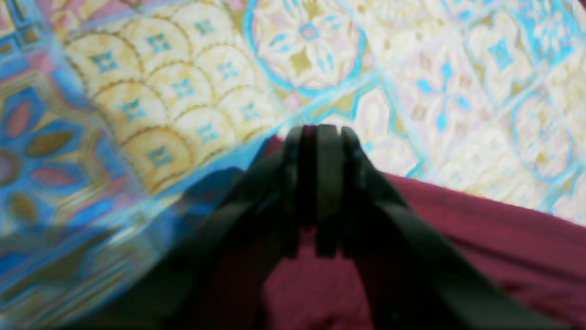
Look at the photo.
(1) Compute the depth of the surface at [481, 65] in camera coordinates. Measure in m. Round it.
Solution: 0.26m.
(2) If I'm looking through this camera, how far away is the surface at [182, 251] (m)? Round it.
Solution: 0.07m.
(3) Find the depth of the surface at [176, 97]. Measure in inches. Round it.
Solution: 7in.
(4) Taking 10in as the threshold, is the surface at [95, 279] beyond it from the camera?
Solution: No.
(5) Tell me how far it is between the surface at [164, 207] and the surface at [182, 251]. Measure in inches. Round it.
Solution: 4in.
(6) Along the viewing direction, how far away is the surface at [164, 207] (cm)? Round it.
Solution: 17cm.
